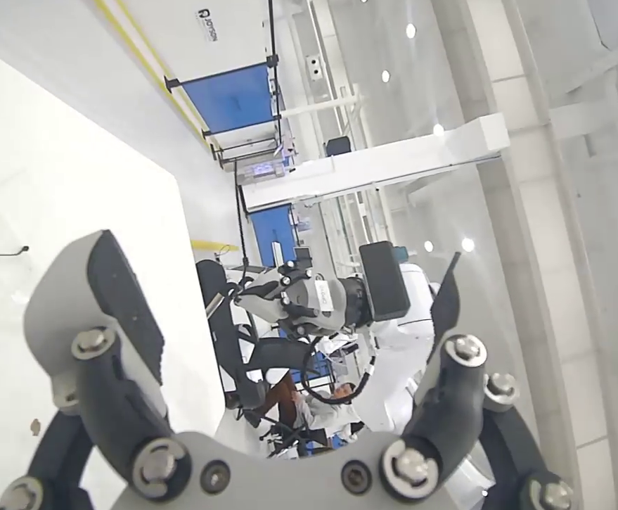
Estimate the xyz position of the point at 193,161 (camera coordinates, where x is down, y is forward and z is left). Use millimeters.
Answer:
(-1076, 3731, 1318)

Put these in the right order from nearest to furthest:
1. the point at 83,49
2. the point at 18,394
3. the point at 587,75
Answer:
the point at 18,394 < the point at 83,49 < the point at 587,75

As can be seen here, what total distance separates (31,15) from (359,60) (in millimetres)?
5256

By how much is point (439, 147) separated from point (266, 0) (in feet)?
11.112

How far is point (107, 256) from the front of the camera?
0.093 metres

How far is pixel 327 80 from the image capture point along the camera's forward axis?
561.4 cm

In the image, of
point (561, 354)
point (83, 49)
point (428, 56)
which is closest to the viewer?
point (83, 49)

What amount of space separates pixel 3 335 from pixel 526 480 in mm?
342

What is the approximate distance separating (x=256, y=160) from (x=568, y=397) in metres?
5.317

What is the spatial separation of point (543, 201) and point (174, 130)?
4340 millimetres

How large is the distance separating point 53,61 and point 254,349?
1695mm

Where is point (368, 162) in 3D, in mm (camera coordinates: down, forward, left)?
(-1437, 5207, -915)

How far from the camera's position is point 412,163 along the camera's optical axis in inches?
200.66

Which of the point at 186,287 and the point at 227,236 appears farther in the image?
the point at 227,236

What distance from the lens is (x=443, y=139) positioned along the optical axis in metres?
4.898

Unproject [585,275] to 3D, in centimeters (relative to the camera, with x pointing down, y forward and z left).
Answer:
(25.2, 414.7, -335.1)

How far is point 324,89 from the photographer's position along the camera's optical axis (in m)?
5.670

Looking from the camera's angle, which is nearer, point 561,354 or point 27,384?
point 27,384

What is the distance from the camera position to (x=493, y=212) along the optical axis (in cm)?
478.8

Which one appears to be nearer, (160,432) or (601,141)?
(160,432)

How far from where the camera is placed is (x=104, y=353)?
7.2 cm

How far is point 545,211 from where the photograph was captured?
415.1 centimetres

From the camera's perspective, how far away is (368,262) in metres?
0.300
